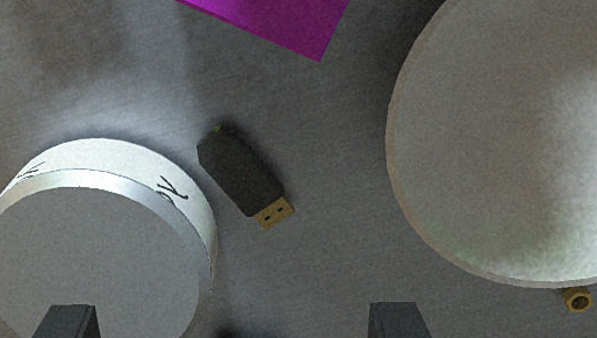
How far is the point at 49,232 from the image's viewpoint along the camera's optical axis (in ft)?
0.68

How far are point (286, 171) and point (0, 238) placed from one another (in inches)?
4.10

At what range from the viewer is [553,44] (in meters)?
0.21

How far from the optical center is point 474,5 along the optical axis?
198 mm

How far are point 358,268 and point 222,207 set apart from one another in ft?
0.20

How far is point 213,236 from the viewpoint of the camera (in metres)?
0.23

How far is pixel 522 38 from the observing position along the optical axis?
0.703ft

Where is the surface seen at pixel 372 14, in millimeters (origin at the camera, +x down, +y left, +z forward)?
(-52, -24, 213)

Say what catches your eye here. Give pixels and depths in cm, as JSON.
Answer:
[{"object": "can", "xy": [101, 246], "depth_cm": 20.9}, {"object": "bowl", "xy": [578, 103], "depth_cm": 22.5}, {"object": "nut", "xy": [577, 304], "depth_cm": 26.5}, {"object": "plug", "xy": [244, 175], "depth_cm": 22.8}]

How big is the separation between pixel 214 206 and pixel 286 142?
0.128 ft

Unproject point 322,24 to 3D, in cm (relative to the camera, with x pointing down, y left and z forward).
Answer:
(-3.7, -0.6, 16.3)

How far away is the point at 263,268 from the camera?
0.26 metres

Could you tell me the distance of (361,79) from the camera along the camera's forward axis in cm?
22.3

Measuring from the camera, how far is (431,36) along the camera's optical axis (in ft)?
0.62
